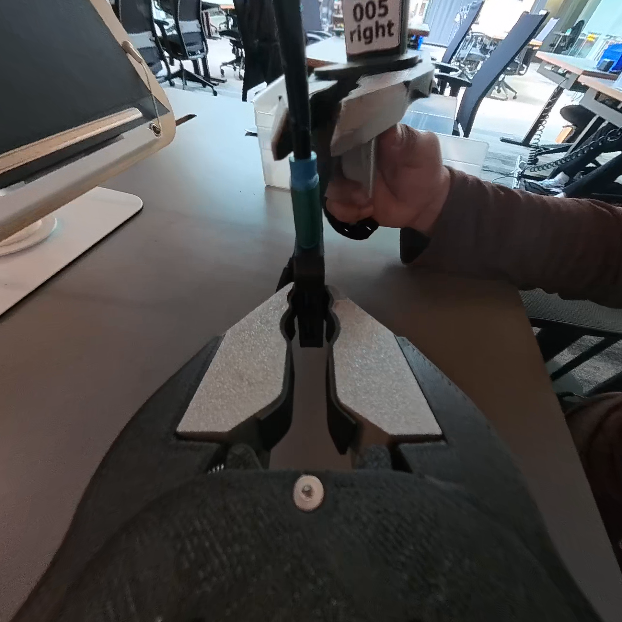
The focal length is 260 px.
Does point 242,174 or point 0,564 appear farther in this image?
point 242,174

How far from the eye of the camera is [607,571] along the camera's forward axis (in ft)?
0.484

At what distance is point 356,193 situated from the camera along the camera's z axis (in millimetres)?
207

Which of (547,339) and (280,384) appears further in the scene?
(547,339)

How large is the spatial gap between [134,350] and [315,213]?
0.187 meters

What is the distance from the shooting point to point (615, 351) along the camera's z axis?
4.069 feet

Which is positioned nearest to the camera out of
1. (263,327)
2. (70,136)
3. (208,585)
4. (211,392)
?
(208,585)

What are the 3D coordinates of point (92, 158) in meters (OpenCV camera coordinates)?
(-0.167, -0.117, 0.200)

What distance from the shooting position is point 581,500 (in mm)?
169

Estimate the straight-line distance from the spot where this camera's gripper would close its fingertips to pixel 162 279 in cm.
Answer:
17.8

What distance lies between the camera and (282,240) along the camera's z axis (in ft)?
1.027

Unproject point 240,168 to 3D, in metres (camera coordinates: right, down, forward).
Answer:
(-0.113, -0.230, 0.421)

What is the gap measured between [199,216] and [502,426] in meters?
0.374

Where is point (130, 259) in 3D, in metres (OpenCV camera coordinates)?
(-0.185, -0.053, 0.268)

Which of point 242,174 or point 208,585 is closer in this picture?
point 208,585

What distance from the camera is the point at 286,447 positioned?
0.565 feet

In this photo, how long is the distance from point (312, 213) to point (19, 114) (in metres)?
0.226

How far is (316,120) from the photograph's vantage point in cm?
15.5

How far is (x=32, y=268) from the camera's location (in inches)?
9.54

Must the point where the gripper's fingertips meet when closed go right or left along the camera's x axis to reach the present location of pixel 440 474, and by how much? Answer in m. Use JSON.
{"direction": "right", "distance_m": 0.028}

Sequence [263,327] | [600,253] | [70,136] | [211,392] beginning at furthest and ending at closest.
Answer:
[600,253]
[70,136]
[263,327]
[211,392]

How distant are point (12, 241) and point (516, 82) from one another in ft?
23.948

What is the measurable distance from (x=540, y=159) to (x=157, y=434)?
405.5 cm

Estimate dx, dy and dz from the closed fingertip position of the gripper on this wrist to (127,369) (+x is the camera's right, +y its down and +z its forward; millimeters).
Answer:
(-137, 59, 43)

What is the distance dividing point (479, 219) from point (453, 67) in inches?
93.19

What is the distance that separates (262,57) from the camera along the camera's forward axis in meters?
1.637

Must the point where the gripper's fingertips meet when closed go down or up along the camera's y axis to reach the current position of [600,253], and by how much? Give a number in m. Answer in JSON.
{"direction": "up", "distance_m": 0.039}
